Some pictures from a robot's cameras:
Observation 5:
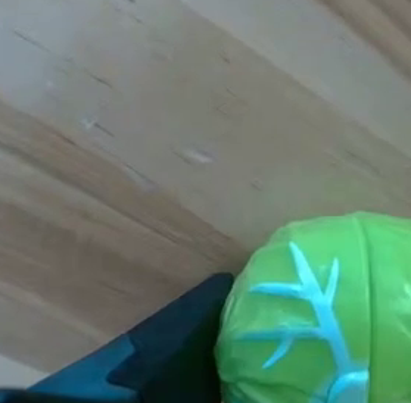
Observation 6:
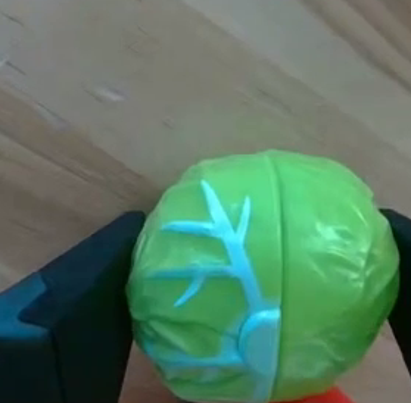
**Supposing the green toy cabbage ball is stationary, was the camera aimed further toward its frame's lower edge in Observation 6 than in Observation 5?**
yes

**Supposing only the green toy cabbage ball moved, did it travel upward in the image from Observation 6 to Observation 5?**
no

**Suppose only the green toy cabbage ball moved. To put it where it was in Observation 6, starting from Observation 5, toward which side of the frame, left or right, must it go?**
left

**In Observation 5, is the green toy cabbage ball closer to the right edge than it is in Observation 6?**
yes

